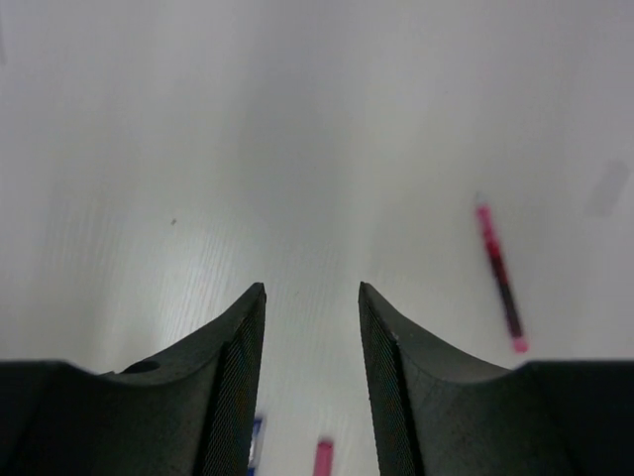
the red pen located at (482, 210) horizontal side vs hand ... Right
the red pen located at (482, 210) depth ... 29.3 cm
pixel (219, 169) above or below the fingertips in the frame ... Above
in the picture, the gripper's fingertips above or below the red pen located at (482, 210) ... Below
